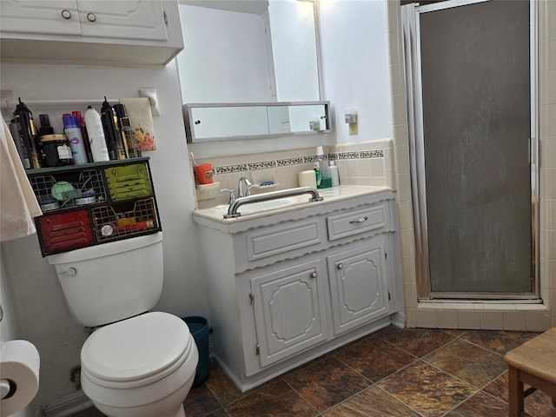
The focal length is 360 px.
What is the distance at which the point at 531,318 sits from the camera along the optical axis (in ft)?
6.18

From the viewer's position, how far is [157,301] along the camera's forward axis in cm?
167

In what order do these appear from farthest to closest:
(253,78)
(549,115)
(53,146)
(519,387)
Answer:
1. (253,78)
2. (549,115)
3. (53,146)
4. (519,387)

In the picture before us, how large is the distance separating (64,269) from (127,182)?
42cm

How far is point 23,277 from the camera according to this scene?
4.95ft

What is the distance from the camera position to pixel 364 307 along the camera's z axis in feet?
6.42

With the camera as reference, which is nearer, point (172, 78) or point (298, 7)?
point (172, 78)

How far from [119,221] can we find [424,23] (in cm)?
180

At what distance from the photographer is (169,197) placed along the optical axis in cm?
180

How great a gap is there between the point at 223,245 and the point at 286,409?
74 cm

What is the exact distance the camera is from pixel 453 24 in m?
1.89

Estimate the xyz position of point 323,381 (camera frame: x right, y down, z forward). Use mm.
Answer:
(212, 805, 1687)

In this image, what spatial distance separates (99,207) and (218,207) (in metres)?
0.60

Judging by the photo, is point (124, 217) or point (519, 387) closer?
point (519, 387)

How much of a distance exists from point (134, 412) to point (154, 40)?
137cm

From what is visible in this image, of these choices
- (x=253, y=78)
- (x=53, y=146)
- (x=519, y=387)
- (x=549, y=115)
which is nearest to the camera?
(x=519, y=387)

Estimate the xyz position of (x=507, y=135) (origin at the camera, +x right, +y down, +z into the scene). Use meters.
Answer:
(1.19, -0.38, 1.88)

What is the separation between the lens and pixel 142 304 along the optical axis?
5.22 ft

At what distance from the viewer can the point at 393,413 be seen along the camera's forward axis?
144cm

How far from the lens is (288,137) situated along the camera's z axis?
2.22m

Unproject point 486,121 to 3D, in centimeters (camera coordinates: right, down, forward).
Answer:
(110, -46, 192)

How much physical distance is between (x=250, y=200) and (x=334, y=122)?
3.49ft

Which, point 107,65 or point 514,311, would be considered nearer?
point 107,65
